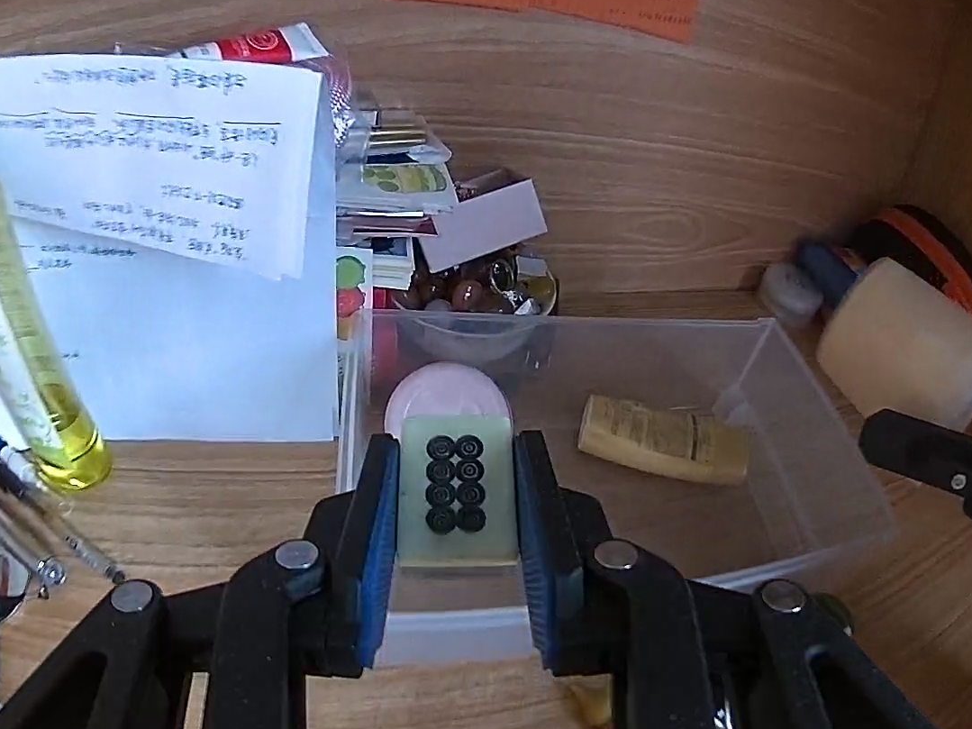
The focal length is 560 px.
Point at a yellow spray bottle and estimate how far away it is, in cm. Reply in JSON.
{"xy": [0, 287], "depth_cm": 16.6}
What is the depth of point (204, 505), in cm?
25.3
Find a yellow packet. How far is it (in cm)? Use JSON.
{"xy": [661, 440], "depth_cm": 29.0}
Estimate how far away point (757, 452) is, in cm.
30.8
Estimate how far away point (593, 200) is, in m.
0.394
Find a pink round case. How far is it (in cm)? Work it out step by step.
Pixel: (445, 389)
Edges: (387, 405), (499, 389)
Size in the image = sqrt((499 - 387)^2 + (405 - 389)^2) = 113 px
True size: about 5.5 cm
Distance from the camera = focal length * true size / size in the image = 560 * 5.5 / 113 = 27.3 cm
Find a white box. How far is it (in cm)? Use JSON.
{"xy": [486, 211], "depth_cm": 30.4}
